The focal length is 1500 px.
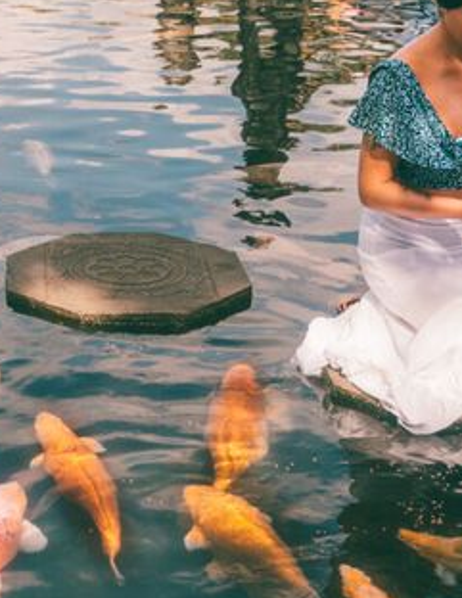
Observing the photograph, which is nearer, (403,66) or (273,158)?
(403,66)

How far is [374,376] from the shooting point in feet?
15.4

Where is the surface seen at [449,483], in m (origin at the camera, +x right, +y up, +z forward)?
(0.62, -0.53, 4.29)

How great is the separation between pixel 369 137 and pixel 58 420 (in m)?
1.28

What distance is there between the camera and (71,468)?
14.2 ft

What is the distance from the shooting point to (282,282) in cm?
586

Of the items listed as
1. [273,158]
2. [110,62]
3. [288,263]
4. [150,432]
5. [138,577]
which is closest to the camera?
[138,577]

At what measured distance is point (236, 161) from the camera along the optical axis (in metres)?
7.38

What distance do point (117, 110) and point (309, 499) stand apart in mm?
4491

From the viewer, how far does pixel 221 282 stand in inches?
223

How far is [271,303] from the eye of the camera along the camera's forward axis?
5652 mm

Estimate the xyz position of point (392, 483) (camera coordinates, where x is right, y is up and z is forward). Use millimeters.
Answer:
(457, -523, 4289)

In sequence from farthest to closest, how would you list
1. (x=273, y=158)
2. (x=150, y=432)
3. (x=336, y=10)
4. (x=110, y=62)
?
(x=336, y=10) > (x=110, y=62) > (x=273, y=158) > (x=150, y=432)

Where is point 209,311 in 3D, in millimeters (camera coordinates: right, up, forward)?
(-76, -45, 5484)

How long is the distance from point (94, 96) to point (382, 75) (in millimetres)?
4293

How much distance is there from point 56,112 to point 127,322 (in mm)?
3146

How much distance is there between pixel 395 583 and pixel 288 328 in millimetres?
1751

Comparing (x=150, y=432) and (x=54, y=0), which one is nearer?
(x=150, y=432)

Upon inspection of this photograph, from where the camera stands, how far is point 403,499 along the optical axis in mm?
4204

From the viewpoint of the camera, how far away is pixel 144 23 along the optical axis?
10554 millimetres

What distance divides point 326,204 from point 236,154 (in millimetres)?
893

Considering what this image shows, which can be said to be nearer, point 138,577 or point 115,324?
point 138,577

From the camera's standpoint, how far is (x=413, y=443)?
14.8 feet
